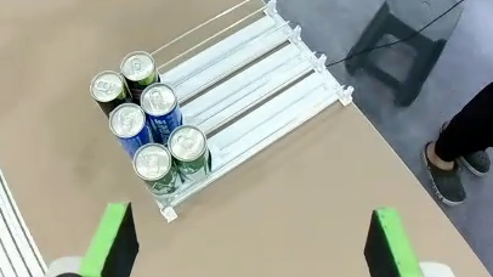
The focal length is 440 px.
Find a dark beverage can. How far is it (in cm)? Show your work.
Pixel: (108, 89)
Endpoints: (95, 100), (123, 79)
Apparent size = √((123 − 95)² + (100 − 79)²) = 35 px
Actual size ≈ 5.3 cm
Distance = focal length × actual size / apparent size = 440 × 5.3 / 35 = 66.6 cm
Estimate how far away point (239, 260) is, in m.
0.646
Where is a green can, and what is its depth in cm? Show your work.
Pixel: (187, 143)
Endpoints: (175, 159), (207, 145)
Apparent size = √((207 − 175)² + (159 − 145)²) = 35 px
Actual size ≈ 4.7 cm
Distance = focal length × actual size / apparent size = 440 × 4.7 / 35 = 59.1 cm
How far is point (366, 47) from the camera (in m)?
1.631
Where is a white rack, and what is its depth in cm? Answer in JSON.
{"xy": [249, 83], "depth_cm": 77.2}
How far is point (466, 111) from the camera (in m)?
1.296
